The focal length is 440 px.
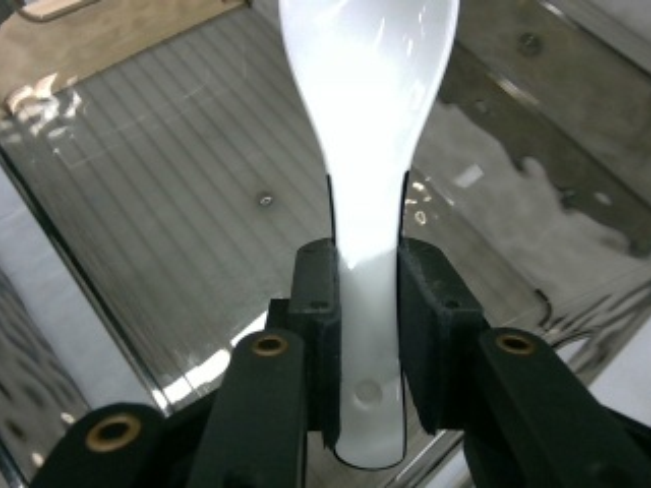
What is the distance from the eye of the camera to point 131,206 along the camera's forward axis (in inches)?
8.13

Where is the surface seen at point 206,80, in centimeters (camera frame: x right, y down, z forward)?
(-6.5, -9.0, 24.2)

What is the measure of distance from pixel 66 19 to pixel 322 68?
19.1 centimetres

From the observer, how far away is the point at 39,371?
15.3 centimetres

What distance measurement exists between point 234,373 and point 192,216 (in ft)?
0.511

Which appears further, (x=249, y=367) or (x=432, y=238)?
(x=432, y=238)

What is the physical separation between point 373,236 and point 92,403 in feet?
0.472

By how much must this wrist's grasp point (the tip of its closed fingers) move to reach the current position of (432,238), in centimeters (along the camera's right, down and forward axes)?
(4.1, -1.0, 10.1)

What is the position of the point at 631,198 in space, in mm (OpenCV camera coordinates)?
(146, -22, 207)

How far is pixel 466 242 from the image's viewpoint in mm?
215

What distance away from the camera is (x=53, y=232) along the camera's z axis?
0.198m

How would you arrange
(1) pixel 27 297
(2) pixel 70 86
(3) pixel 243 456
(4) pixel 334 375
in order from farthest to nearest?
1. (2) pixel 70 86
2. (1) pixel 27 297
3. (4) pixel 334 375
4. (3) pixel 243 456

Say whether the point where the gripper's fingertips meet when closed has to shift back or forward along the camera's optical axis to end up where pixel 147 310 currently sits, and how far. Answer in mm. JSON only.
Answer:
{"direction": "forward", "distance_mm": 74}

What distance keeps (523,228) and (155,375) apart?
183 millimetres

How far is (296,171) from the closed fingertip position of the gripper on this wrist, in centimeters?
12.0

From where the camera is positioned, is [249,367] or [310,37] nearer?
[249,367]

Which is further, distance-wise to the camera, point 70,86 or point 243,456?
point 70,86

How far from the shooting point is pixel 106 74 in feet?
0.776

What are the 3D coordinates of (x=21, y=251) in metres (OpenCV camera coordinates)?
(-0.134, 0.003, 0.194)

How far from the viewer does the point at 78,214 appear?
0.202m

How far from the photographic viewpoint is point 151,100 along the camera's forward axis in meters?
0.233

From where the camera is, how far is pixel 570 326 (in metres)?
0.202

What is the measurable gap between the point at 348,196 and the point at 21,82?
8.23 inches

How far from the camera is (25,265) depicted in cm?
19.2

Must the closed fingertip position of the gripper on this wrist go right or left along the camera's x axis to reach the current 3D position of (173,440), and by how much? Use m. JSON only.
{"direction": "left", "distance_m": 0.031}

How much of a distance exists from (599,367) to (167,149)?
228 mm

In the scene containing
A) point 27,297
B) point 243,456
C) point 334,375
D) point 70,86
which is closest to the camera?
point 243,456
